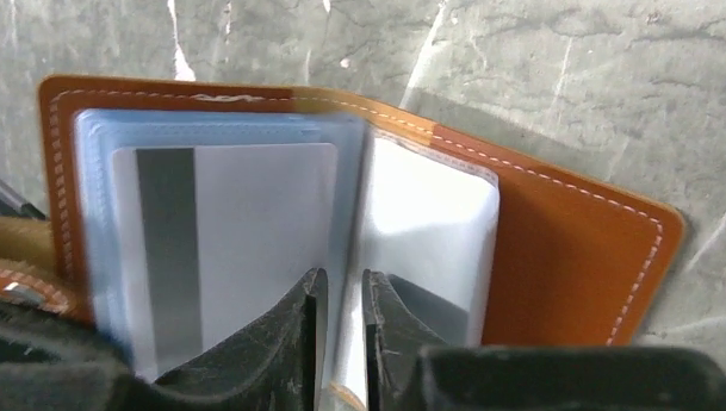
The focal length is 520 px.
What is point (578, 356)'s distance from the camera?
34 mm

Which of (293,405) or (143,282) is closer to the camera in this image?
(293,405)

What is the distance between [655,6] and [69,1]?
0.27 m

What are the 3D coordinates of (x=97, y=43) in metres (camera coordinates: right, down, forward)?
(-0.130, -0.079, 0.253)

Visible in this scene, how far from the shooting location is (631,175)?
107mm

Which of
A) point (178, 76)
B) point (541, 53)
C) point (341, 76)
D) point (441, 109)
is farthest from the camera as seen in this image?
point (178, 76)

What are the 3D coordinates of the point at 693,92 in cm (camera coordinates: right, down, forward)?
(6.2, -2.1, 9.6)

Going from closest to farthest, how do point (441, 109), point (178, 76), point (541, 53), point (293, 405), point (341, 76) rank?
point (293, 405)
point (541, 53)
point (441, 109)
point (341, 76)
point (178, 76)

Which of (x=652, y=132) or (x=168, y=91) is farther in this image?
(x=168, y=91)

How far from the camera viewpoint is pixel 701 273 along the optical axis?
0.10 meters

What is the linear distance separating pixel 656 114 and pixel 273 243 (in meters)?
0.10

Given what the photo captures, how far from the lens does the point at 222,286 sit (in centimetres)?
14.0

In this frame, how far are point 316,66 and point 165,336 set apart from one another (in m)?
0.09

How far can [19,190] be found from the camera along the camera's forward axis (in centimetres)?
40.6

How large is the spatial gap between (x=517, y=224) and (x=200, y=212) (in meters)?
0.08

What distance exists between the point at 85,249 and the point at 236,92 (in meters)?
0.05

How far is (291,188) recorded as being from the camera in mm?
136

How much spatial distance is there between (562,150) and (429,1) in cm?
4.9

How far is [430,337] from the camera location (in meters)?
0.09

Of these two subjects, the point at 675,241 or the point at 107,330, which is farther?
the point at 107,330

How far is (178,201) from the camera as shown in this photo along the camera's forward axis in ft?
0.41

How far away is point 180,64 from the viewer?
0.21 m

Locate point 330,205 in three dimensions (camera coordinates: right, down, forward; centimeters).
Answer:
(-0.9, 0.0, 14.5)
